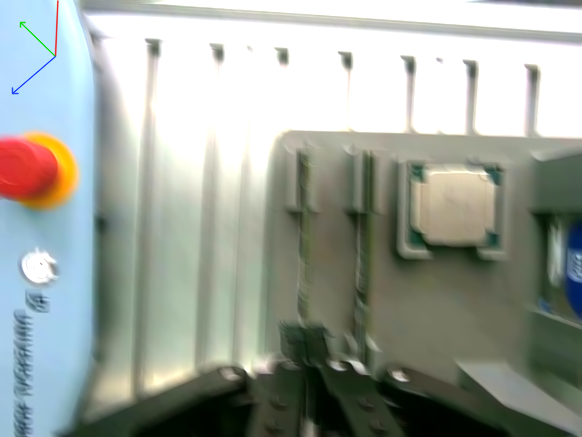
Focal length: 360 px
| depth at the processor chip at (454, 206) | 20.5 cm |
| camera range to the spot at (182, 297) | 22.3 cm |
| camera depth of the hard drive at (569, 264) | 20.1 cm |
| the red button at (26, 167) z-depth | 16.3 cm |
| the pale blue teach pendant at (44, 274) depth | 18.4 cm |
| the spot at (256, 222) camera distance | 22.4 cm |
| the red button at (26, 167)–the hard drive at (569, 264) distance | 28.5 cm |
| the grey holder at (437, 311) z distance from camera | 21.9 cm |
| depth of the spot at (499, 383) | 19.9 cm |
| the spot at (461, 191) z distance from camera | 20.5 cm |
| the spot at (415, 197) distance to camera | 20.7 cm |
